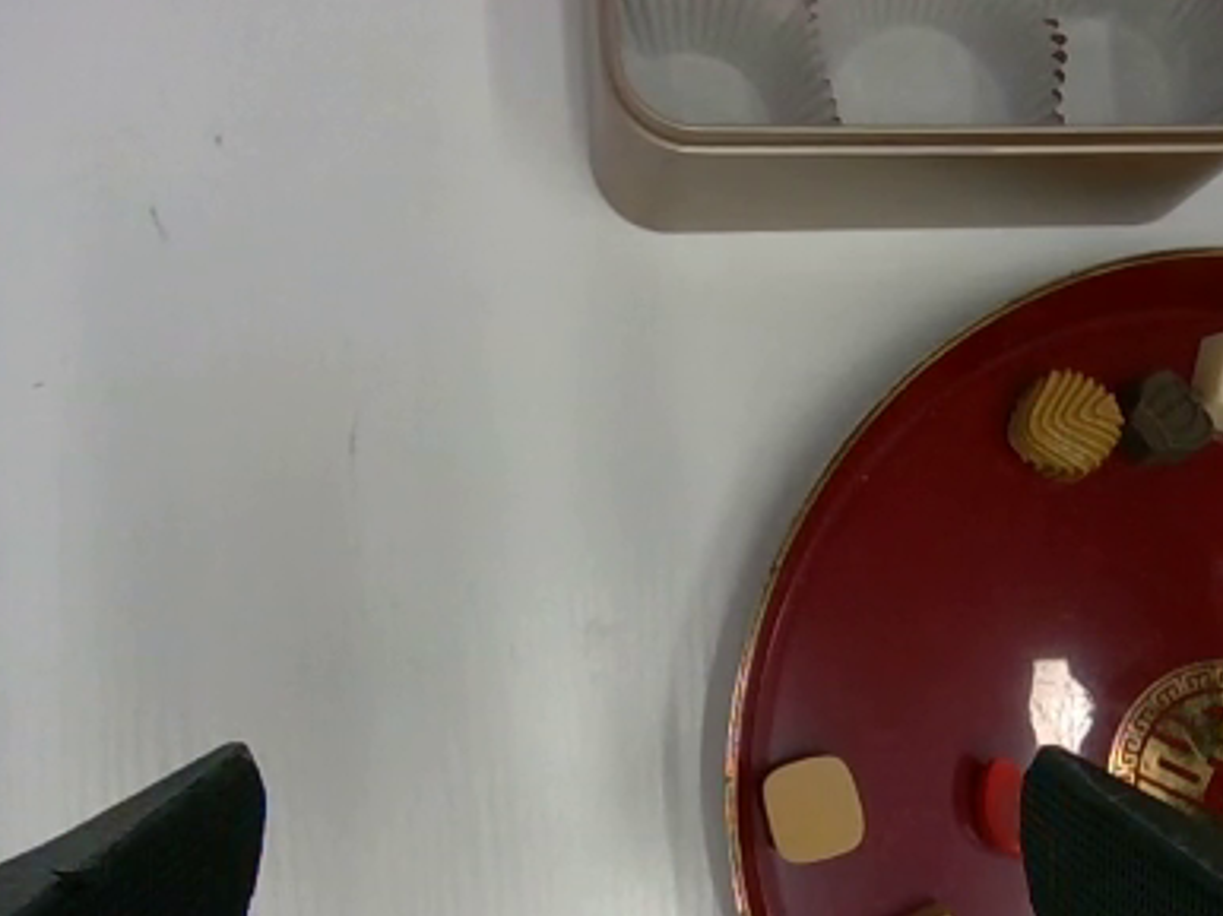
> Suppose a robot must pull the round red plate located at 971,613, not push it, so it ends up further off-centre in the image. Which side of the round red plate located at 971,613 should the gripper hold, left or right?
right
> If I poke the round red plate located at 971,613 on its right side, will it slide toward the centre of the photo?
yes
